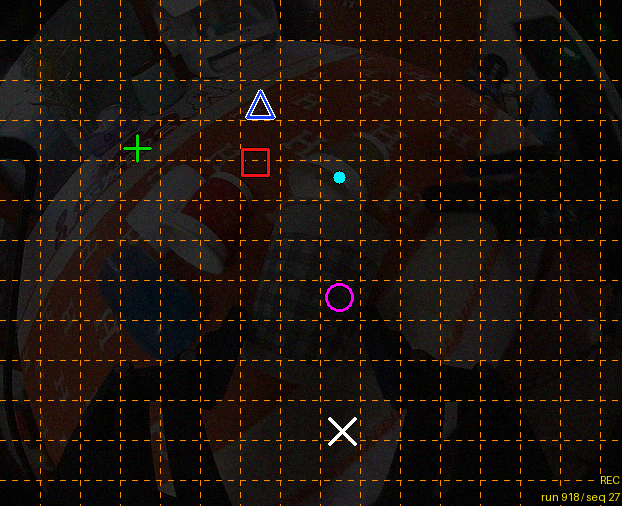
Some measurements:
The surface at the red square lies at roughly 29 cm from the camera.
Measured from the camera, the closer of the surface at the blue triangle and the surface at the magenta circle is the surface at the magenta circle.
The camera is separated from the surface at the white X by 15 cm.
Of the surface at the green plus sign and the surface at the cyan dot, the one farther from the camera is the surface at the green plus sign.
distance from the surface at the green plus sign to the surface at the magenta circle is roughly 52 cm
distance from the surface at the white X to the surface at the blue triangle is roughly 47 cm
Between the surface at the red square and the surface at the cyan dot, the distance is 16 cm.
